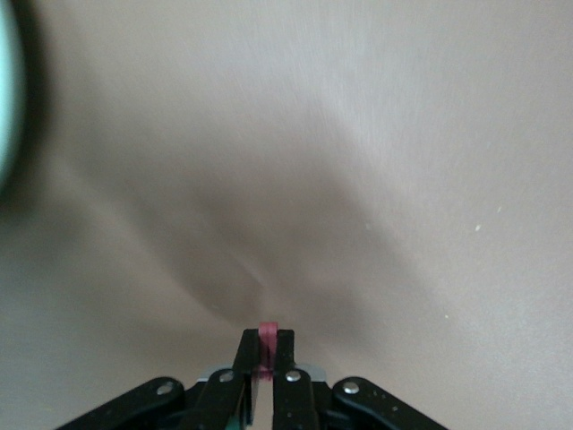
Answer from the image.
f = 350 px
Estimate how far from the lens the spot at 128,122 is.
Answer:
152 millimetres
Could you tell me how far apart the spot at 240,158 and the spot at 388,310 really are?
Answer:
103 millimetres
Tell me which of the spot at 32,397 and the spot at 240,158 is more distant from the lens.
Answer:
the spot at 32,397
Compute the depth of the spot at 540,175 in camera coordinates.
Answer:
154 millimetres
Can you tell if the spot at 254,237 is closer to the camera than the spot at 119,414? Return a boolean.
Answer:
false
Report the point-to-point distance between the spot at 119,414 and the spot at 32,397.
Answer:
136 millimetres
